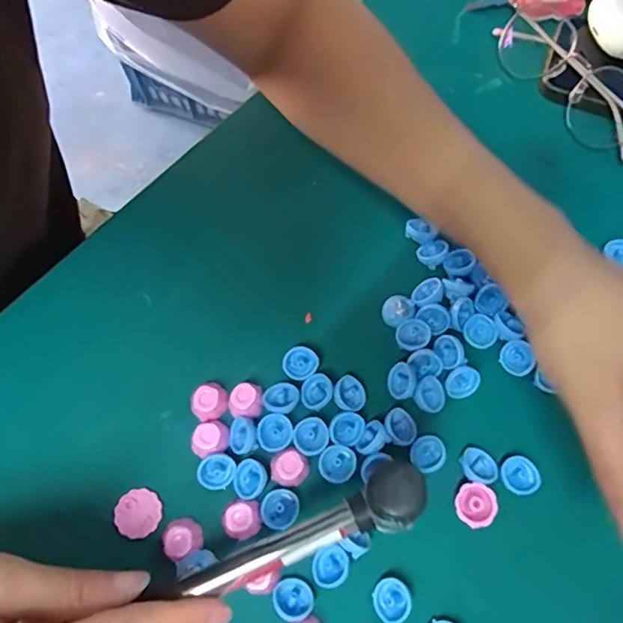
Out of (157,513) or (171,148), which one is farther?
(171,148)

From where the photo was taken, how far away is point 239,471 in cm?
28.0

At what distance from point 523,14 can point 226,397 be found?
343 mm

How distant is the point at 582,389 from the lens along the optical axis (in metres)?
0.21

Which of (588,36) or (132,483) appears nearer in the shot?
(132,483)

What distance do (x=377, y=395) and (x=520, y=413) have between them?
3.15 inches

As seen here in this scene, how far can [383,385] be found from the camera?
0.30m

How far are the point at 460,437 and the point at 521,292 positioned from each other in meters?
0.10

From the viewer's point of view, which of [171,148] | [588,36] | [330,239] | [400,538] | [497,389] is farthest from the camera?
[171,148]

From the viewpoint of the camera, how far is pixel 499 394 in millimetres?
299

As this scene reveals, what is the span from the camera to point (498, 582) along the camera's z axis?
269 mm

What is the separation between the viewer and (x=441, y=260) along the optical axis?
1.046ft

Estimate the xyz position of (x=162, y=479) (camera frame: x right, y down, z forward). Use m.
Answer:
(-0.079, 0.089, 0.283)

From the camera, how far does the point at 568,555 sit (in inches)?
10.82

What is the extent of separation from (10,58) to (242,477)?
0.23 meters

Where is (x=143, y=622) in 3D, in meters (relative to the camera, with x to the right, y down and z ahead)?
(-0.061, 0.114, 0.195)

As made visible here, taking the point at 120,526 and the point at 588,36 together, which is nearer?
the point at 120,526

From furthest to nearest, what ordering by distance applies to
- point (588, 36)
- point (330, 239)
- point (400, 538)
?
point (588, 36)
point (330, 239)
point (400, 538)

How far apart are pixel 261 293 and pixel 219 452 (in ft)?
0.32

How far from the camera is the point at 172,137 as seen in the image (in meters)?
1.21

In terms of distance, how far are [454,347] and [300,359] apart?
0.283ft

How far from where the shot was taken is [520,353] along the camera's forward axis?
29.9 cm

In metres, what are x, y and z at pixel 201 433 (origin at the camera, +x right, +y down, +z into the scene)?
(-0.058, 0.064, 0.278)
